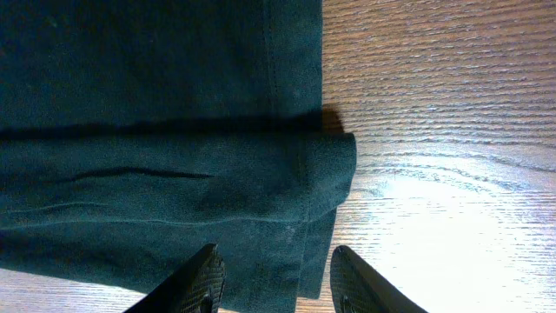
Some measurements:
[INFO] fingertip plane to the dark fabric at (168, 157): 5.6 cm
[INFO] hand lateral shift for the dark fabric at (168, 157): 5.4 cm left
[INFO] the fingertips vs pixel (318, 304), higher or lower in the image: higher
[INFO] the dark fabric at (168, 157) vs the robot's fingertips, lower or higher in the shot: higher
